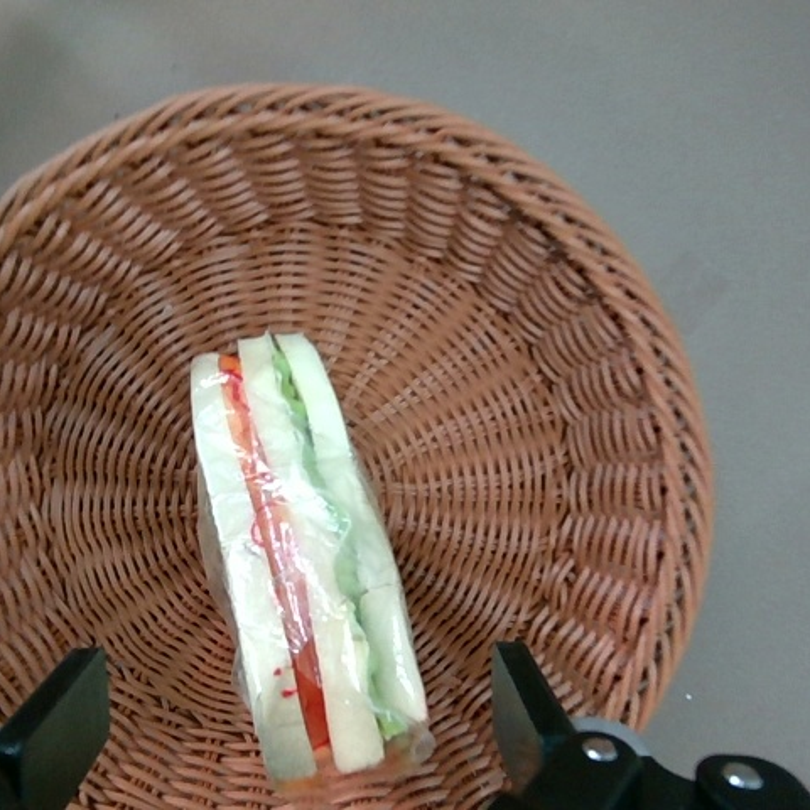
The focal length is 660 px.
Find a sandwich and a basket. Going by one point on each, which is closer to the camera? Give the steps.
Sandwich: pixel (301, 576), depth ≈ 18.9 cm
Basket: pixel (21, 424), depth ≈ 26.8 cm
Compare the depths: 18.9 < 26.8
Closer: sandwich
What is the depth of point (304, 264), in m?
0.265
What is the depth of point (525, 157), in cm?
21.7
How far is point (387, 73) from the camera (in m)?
0.273
